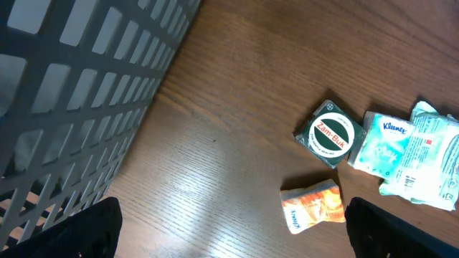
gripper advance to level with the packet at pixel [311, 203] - 148 millimetres.
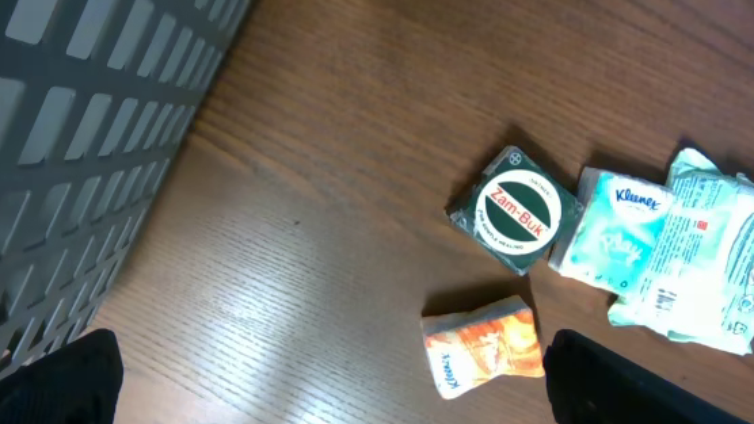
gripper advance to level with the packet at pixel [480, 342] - 148 millimetres.
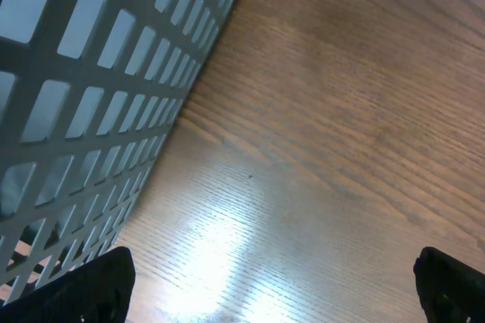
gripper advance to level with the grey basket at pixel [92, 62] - 59 millimetres.
